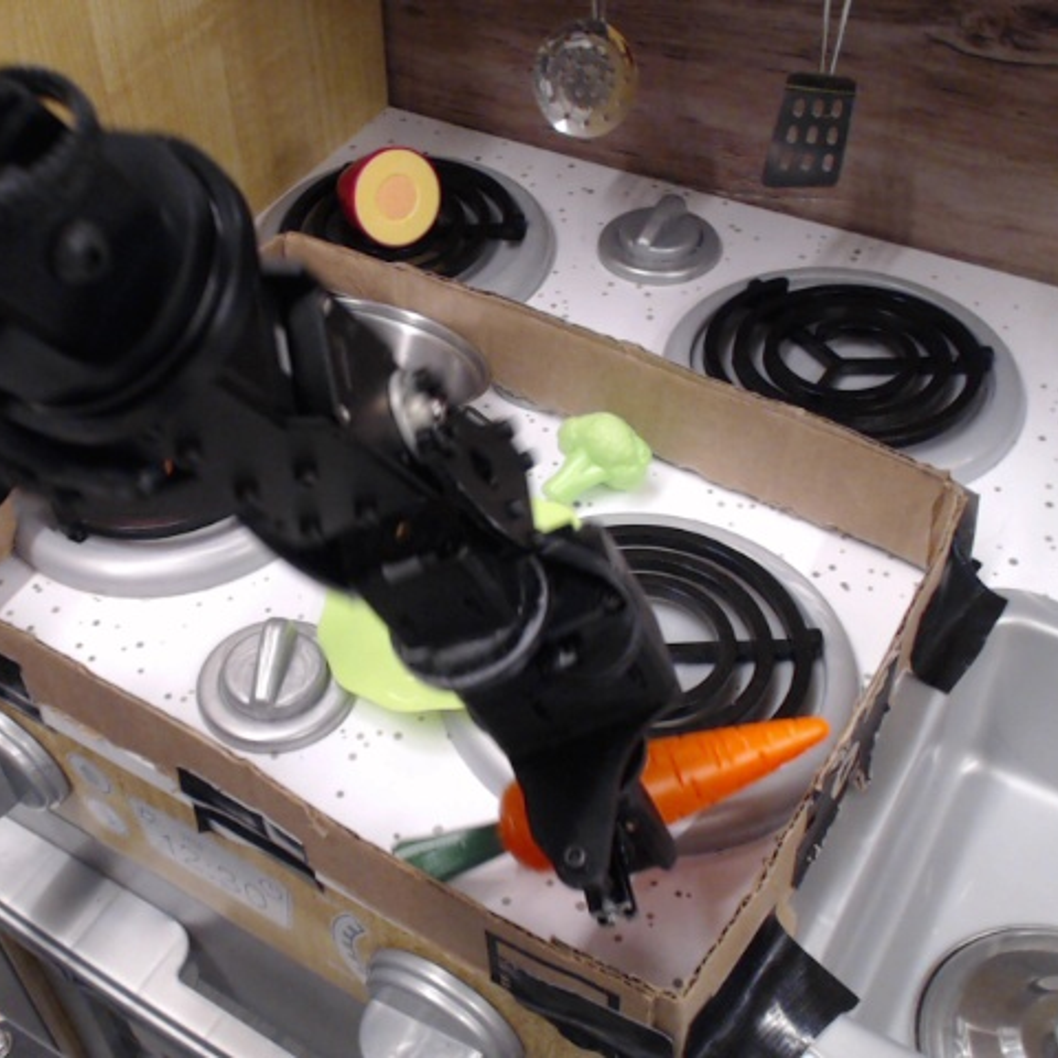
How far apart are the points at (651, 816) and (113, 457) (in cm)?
19.2
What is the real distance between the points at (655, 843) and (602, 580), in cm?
7.9
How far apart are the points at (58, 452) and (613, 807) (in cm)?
17.8
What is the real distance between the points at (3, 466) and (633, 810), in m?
0.19
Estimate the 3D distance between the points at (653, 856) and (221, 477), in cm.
18.0
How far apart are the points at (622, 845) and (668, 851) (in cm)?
1.8
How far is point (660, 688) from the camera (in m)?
0.32
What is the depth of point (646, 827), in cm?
33.5
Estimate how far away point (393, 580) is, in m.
0.29
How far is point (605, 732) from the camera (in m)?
0.33
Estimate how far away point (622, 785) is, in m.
0.34
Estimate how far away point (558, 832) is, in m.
0.32
